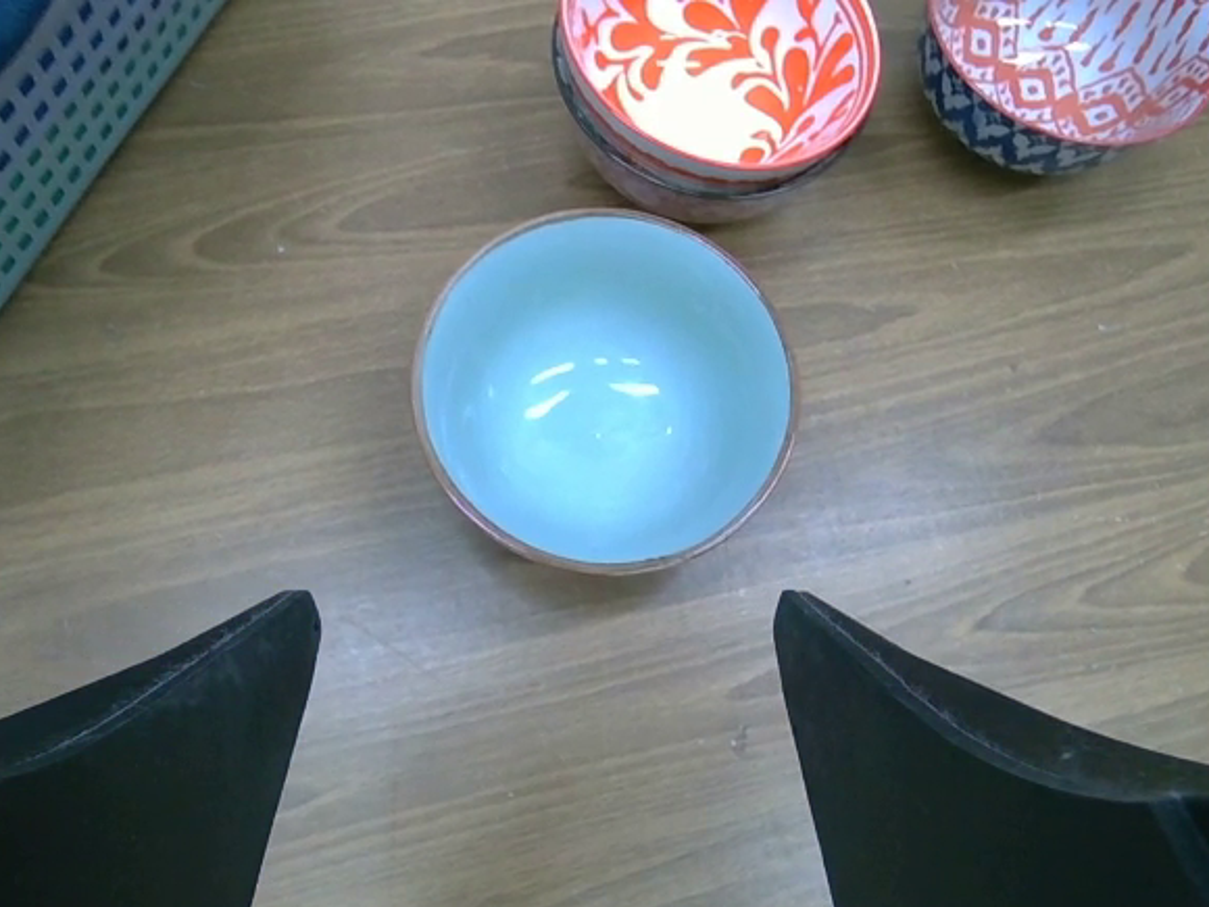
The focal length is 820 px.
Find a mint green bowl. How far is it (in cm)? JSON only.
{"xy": [605, 386], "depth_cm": 29.0}
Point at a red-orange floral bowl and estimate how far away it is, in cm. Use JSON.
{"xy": [720, 84], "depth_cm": 32.3}
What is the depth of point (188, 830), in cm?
10.2
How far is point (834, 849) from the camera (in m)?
0.118
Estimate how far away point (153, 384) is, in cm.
30.5
